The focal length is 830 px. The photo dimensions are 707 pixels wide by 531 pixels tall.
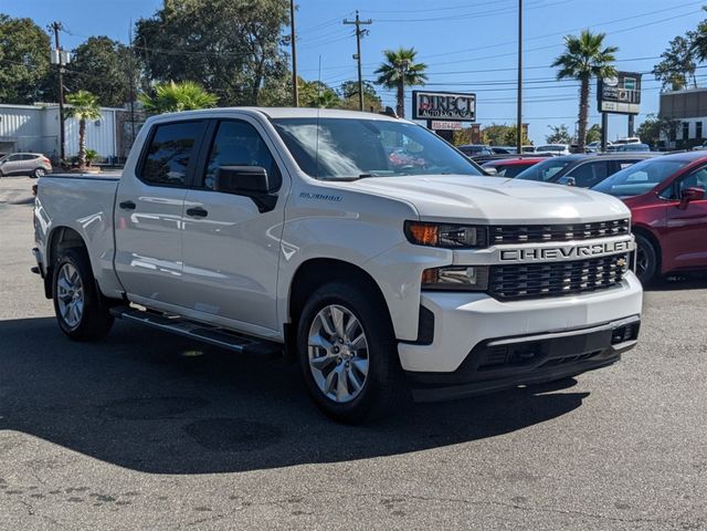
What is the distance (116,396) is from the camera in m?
5.94

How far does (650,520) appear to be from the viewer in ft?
12.5

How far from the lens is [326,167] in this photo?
5.59 metres

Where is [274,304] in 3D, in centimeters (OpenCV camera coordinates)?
(-52, 26, 548)

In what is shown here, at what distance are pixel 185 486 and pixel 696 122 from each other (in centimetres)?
7379

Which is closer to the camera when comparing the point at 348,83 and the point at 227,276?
the point at 227,276

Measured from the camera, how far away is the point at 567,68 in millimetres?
42219

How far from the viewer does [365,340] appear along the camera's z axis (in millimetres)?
4938

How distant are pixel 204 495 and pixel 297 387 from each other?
2.02 metres

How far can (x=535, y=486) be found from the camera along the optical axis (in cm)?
424

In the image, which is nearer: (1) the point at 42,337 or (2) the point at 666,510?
(2) the point at 666,510

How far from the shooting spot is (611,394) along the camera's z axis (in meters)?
5.86

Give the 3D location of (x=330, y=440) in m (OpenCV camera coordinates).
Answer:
(-0.13, 1.04, 4.93)

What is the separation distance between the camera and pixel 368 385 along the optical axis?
491cm

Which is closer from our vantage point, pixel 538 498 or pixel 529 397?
pixel 538 498

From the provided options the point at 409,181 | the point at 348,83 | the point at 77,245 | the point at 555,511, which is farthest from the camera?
the point at 348,83

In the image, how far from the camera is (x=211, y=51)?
6034 cm

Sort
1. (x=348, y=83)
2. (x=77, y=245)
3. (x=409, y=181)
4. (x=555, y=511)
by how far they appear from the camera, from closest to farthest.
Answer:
1. (x=555, y=511)
2. (x=409, y=181)
3. (x=77, y=245)
4. (x=348, y=83)

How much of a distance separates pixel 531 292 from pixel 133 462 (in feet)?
8.00

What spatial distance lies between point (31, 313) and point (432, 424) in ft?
18.5

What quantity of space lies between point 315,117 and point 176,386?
225 cm

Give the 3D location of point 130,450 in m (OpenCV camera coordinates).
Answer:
(-1.29, 1.07, 4.82)

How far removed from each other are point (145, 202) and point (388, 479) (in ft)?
11.1
